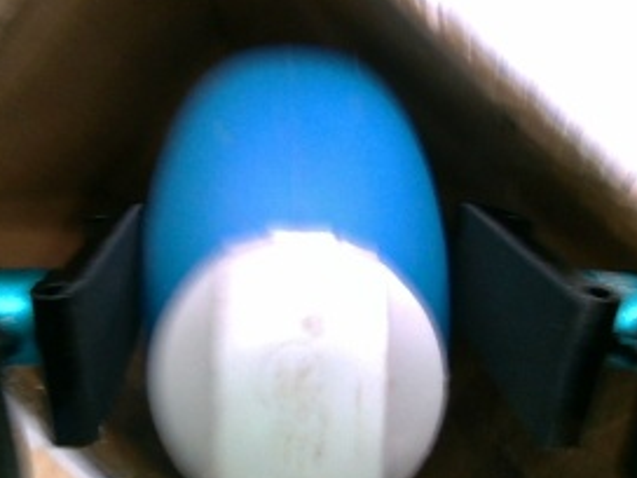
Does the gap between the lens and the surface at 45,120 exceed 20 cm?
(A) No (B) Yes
A
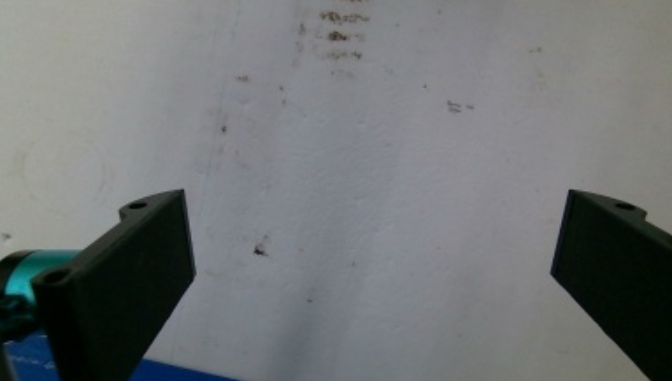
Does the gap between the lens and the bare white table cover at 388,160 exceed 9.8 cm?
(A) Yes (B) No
A
